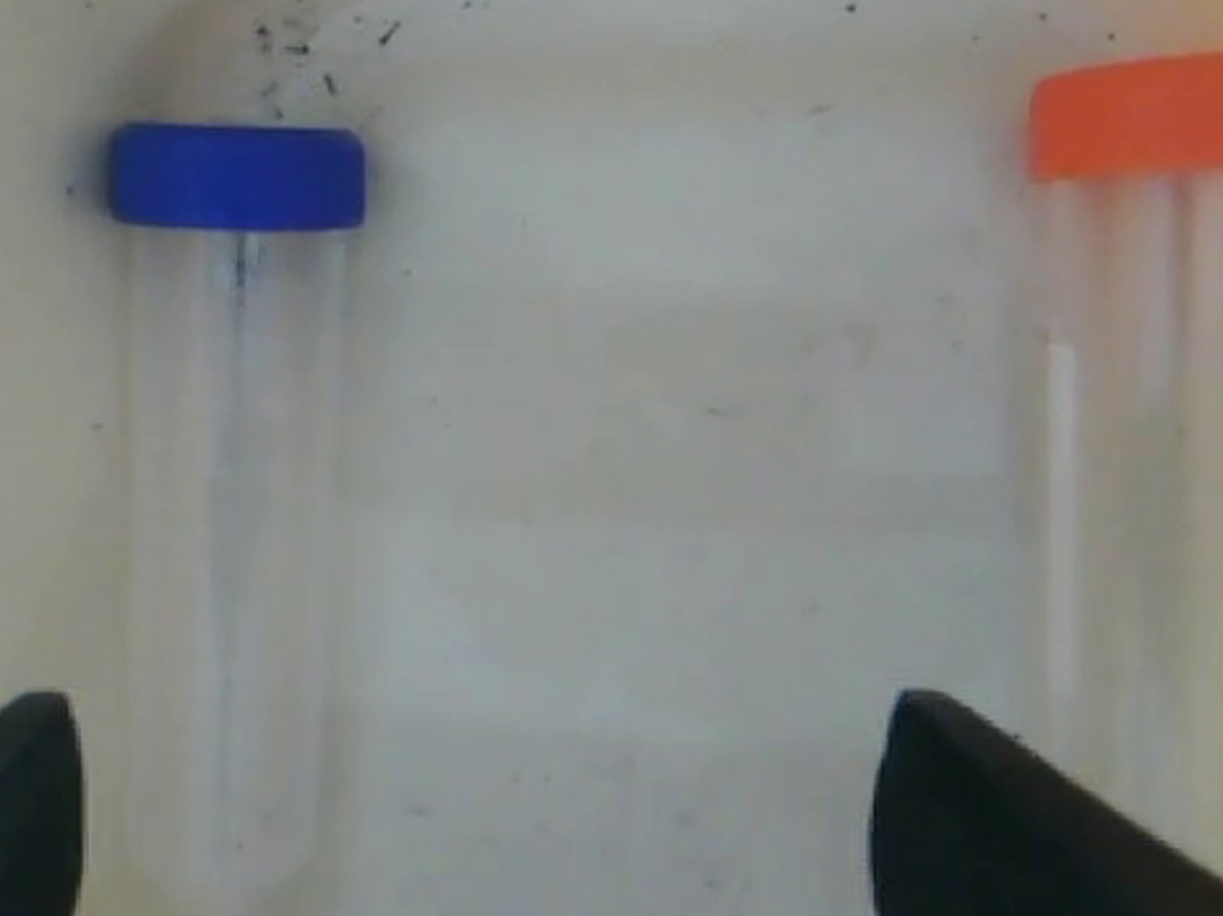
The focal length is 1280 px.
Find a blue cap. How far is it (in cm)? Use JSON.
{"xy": [241, 178], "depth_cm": 17.1}
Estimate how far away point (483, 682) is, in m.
0.20
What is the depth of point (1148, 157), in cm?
15.8
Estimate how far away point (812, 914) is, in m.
0.19
